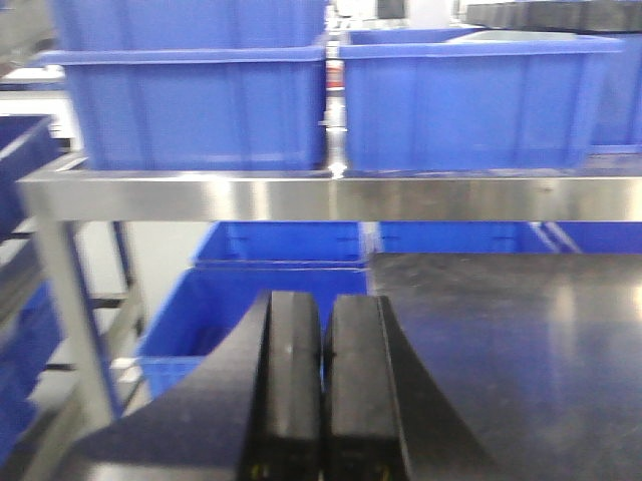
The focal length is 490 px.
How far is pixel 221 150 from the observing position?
2.229ft

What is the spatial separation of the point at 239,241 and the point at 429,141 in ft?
2.896

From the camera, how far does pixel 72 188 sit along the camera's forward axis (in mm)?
653

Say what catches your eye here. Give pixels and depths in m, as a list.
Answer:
- shelf (452, 195): 0.625 m
- blue bins (202, 110): 0.659 m

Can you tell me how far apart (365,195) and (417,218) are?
75mm

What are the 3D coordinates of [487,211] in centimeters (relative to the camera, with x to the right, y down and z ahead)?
(22.5, -1.0, 63.0)

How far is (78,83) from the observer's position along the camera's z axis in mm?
649

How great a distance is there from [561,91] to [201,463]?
69.2cm

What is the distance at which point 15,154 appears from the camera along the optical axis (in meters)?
0.928

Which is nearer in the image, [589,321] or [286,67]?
[589,321]

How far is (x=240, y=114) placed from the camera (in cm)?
65.8

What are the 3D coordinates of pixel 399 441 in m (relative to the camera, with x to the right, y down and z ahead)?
(0.013, 0.032, 0.072)

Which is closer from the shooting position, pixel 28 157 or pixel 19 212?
pixel 19 212

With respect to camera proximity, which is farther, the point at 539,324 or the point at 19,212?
the point at 19,212

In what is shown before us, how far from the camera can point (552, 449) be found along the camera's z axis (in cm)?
36.3

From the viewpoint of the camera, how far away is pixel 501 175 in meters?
0.628

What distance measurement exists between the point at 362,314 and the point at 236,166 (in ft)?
1.951

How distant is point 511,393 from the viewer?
417 mm
